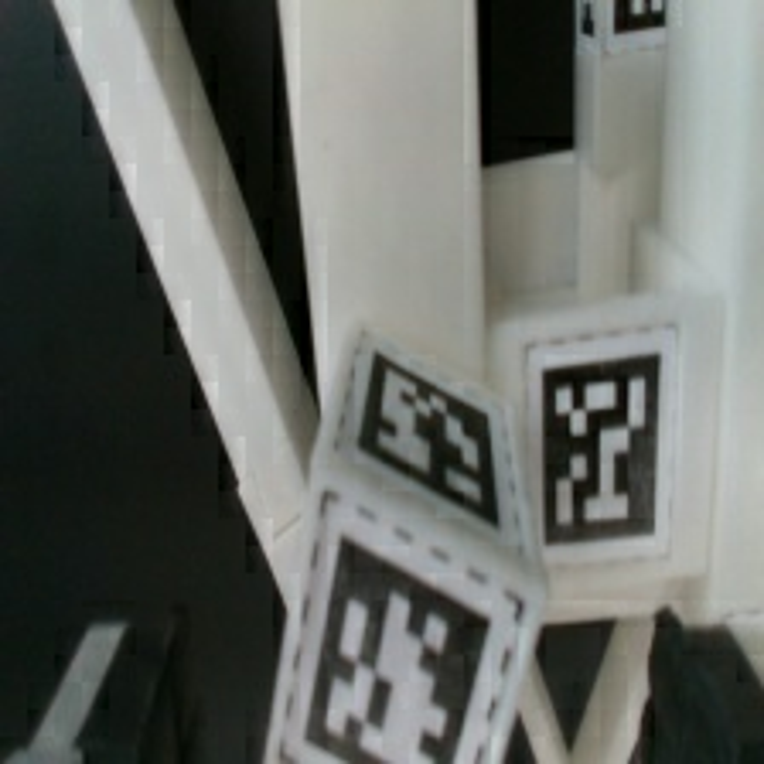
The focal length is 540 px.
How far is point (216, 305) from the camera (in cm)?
17.3
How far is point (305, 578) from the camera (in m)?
0.070
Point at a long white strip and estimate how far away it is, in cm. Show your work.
Position in the image: (134, 59)
Edge pixels: (163, 278), (255, 243)
Apparent size = sqrt((255 - 163)^2 + (278 - 243)^2) = 98 px
True size: about 3.1 cm
Depth = focal length * true size / apparent size = 540 * 3.1 / 98 = 17.1 cm
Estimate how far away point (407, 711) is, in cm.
7.4
